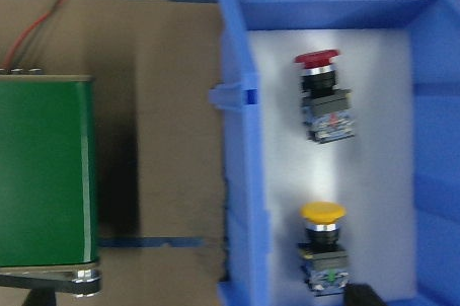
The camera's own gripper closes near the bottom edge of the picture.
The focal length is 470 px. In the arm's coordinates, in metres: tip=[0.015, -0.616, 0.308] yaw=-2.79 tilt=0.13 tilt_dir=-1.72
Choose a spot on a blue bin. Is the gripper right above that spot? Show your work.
Blue bin: pixel (413, 0)
Spot straight below the gripper: (157, 188)
Offset right in the picture ≈ 0.222 m
Offset up in the picture ≈ 0.163 m
Picture right, in the arm's axes = (cos(yaw), sin(yaw)) = (cos(-2.79), sin(-2.79)) = (-0.939, -0.344)
Picture up, in the arm's axes = (-sin(yaw), cos(yaw)) = (0.344, -0.939)
Move = offset right × picture right + offset up × picture up = 0.222 × (-0.939, -0.344) + 0.163 × (0.344, -0.939) = (-0.152, -0.229) m
New position = tip + move = (0.015, -0.616) + (-0.152, -0.229) = (-0.137, -0.845) m
Length of the move = √((-0.152)² + (-0.229)²) = 0.275 m
Lined up (within 0.02 m)? 0.275 ≥ 0.02, so no
